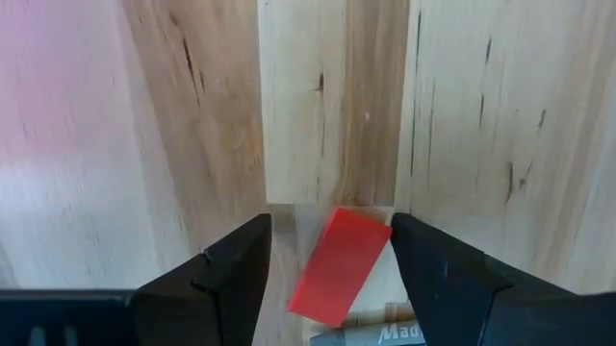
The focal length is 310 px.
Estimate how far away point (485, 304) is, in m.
0.061
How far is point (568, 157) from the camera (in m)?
0.089
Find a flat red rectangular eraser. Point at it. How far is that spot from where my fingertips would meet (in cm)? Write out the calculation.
Where the fingertips would meet: at (339, 230), depth ≈ 11.0 cm
Flat red rectangular eraser: at (339, 264), depth ≈ 10.1 cm
Ahead = object depth - fingertip depth = 10.1 - 11.0 = -0.9 cm
Right of the fingertips ≈ -0.1 cm
Down from the fingertips ≈ 1.0 cm
Distance = sqrt(ahead^2 + right^2 + down^2) = sqrt((-0.9)^2 + (-0.1)^2 + 1.0^2) = 1.3 cm
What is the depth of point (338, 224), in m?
0.098
